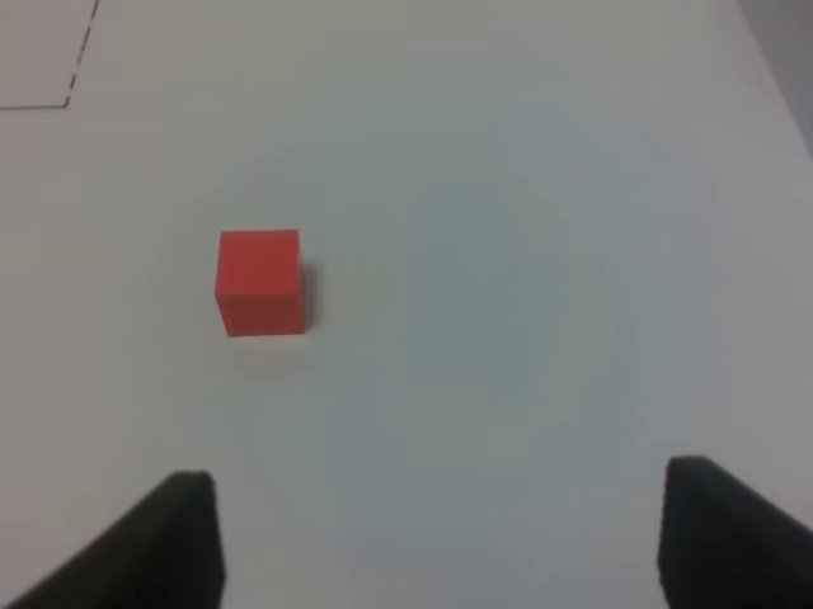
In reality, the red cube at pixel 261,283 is 4cm wide.
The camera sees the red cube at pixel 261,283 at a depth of 38cm.
